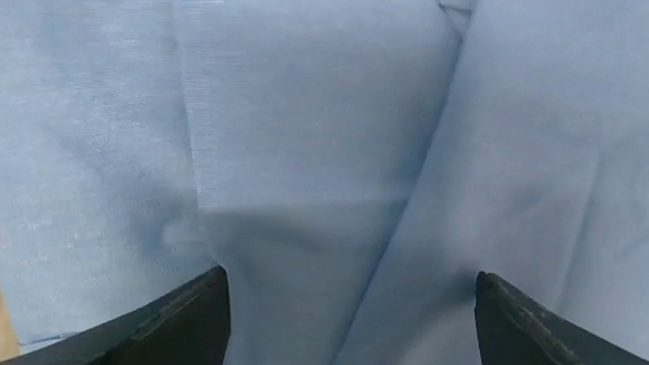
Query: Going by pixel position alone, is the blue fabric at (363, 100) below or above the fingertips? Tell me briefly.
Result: The blue fabric at (363, 100) appears above the fingertips in the shot.
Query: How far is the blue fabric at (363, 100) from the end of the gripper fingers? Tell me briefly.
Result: Roughly 5.1 cm.
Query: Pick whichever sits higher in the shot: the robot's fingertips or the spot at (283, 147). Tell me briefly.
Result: The spot at (283, 147) is higher in the shot.
